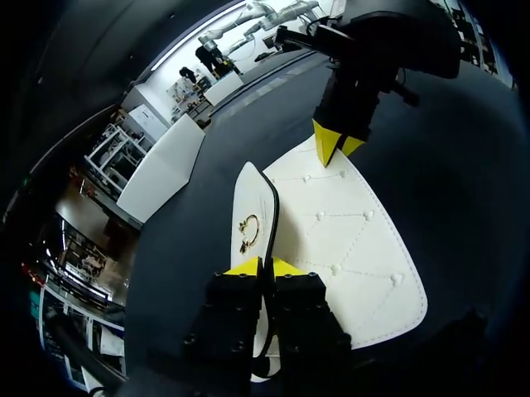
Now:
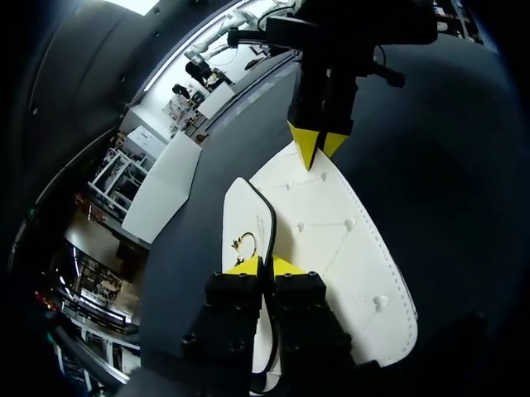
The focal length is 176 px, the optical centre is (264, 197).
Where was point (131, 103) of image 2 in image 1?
[136, 81]
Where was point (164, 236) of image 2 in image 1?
[159, 217]
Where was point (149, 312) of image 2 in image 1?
[137, 293]
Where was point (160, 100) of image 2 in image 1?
[165, 81]
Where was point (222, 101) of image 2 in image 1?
[229, 89]
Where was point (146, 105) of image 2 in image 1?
[151, 84]
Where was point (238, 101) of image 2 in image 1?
[246, 92]
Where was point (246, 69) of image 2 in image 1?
[256, 60]
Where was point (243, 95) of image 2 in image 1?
[251, 86]
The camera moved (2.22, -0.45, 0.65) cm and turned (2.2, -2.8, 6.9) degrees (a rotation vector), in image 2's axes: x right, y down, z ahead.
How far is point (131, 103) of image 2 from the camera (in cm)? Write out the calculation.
Match in image 1: (136, 81)
Lens distortion: too large to triangulate
Depth ≈ 352.4 cm
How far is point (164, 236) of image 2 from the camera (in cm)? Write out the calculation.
Match in image 1: (159, 217)
Lens distortion: too large to triangulate
Depth ≈ 50.0 cm
